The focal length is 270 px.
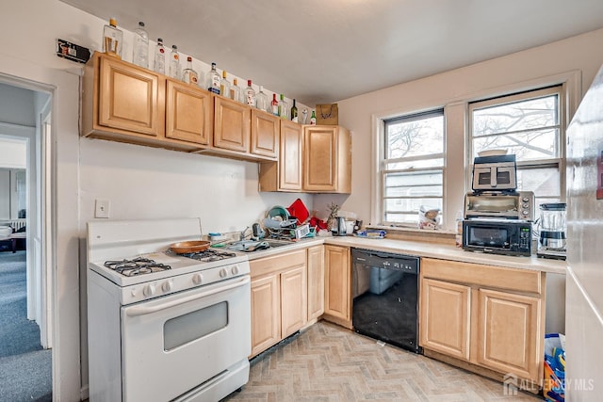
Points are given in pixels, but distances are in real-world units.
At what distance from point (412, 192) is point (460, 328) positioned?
4.79 feet

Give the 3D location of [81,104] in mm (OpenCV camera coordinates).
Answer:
(-1439, -629, 1741)

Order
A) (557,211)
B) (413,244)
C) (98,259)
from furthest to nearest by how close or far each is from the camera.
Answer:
(413,244) → (557,211) → (98,259)

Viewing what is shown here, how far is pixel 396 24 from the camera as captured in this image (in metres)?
1.95

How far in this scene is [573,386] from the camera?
0.93 metres

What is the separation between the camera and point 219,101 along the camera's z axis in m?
2.17

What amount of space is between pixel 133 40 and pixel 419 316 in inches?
124

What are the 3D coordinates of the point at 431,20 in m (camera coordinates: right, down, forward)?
(0.93, -1.30, 1.91)

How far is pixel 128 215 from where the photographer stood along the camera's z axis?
1.96 m

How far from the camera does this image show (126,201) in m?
1.96

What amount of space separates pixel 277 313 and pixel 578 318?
191cm

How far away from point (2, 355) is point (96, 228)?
5.43ft

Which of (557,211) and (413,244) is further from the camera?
(413,244)

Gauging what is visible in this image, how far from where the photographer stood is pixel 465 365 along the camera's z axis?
2.13 meters

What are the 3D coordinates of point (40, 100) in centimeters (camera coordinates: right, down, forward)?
(-218, -84, 222)

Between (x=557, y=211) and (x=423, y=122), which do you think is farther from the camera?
(x=423, y=122)

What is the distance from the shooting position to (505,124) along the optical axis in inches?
98.7

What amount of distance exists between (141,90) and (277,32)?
1077mm

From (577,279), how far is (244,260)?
1.66 metres

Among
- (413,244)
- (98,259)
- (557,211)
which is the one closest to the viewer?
(98,259)

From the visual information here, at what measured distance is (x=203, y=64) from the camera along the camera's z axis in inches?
97.3

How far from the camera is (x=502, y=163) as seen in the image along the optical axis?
2.21 meters

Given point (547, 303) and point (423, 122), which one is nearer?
point (547, 303)
